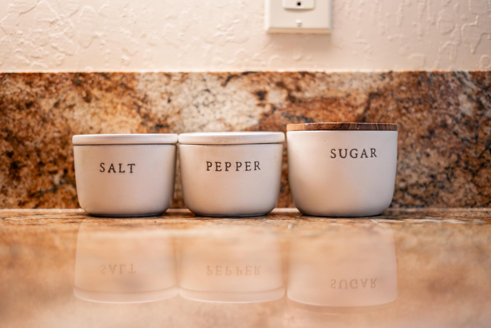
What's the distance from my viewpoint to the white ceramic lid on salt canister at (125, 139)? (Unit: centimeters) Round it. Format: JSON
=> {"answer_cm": 60}
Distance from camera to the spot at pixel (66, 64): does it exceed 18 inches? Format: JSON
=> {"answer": true}
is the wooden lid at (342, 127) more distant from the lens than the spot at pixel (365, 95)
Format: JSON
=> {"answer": false}
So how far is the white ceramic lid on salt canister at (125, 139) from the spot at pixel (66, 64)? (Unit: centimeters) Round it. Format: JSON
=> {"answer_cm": 15}
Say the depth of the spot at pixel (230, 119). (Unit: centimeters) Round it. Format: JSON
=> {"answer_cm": 69}
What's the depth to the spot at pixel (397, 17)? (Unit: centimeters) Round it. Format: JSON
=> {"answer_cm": 71}
